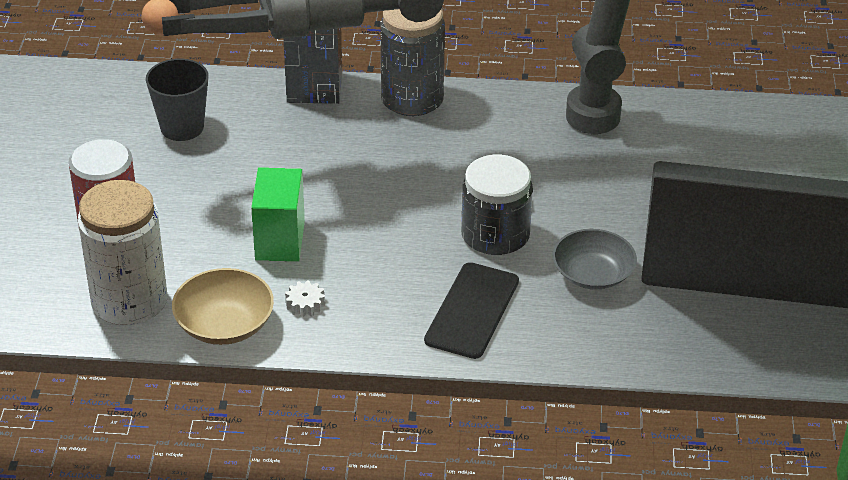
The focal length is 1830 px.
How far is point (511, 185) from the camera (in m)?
2.133
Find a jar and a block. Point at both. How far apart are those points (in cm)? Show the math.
Jar: at (412, 63), depth ~ 231.9 cm
Block: at (278, 214), depth ~ 212.4 cm
Offset in the image plane ~ 24.8 cm
Depth offset = 231.9 - 212.4 = 19.5 cm
Distance = sqrt(offset in the image plane**2 + depth offset**2) = sqrt(24.8**2 + 19.5**2) = 31.5 cm
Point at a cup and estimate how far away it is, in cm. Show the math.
Position in the image: (179, 97)
Edge pixels: (177, 59), (177, 140)
Size in pixels = 140 - 59 = 81 px
Physical size ~ 10.4 cm
Depth = focal length * physical size / size in pixels = 1830 * 10.4 / 81 = 235.0 cm
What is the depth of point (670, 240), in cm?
206.9
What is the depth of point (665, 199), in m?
2.008
